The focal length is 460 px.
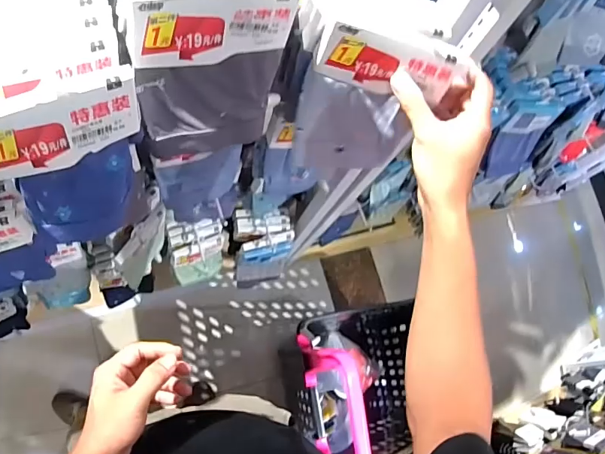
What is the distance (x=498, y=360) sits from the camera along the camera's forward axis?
6.420 feet

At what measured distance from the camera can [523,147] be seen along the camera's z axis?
0.81m

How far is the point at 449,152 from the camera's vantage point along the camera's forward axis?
0.39 m

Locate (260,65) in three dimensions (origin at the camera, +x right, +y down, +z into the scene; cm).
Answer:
(-2.9, -13.3, 36.3)

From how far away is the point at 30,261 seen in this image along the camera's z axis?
0.53 meters

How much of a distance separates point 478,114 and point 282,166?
33.2 cm

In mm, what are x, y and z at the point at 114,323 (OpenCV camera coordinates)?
(-642, 331, 1465)

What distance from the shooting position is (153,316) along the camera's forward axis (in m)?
1.50

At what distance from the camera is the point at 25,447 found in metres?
1.20

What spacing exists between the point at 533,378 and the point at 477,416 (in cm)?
190.7

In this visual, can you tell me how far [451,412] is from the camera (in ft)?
1.34

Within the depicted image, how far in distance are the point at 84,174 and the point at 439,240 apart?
0.30 m

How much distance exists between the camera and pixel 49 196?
326 mm

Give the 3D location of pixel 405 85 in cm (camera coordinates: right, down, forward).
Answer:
(9.6, -12.3, 38.8)

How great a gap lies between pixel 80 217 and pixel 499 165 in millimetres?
753

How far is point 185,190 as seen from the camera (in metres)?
0.64
